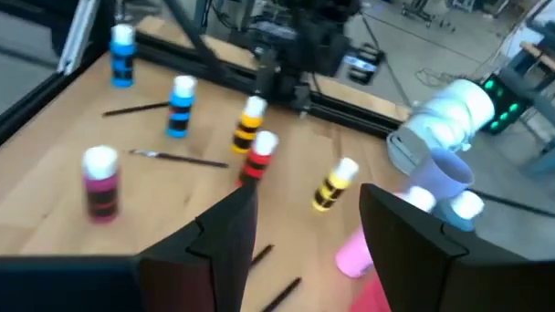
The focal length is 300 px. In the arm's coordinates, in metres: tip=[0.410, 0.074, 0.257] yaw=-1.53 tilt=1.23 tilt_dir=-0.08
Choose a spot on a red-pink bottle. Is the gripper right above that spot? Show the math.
Red-pink bottle: at (99, 157)
Where the gripper would land: below the picture
Offset right in the picture ≈ -0.144 m
Offset up in the picture ≈ 0.136 m
Picture right, in the arm's axes = (cos(yaw), sin(yaw)) = (cos(-1.53), sin(-1.53)) = (0.041, -0.999)
Picture up, in the arm's axes = (-sin(yaw), cos(yaw)) = (0.999, 0.041)
Move = offset right × picture right + offset up × picture up = -0.144 × (0.041, -0.999) + 0.136 × (0.999, 0.041) = (0.130, 0.149) m
Target = tip + move = (0.410, 0.074) + (0.130, 0.149) = (0.540, 0.223) m
Length of the move = √(0.130² + 0.149²) = 0.198 m
Lined up (within 0.02 m)? 0.198 ≥ 0.02, so no
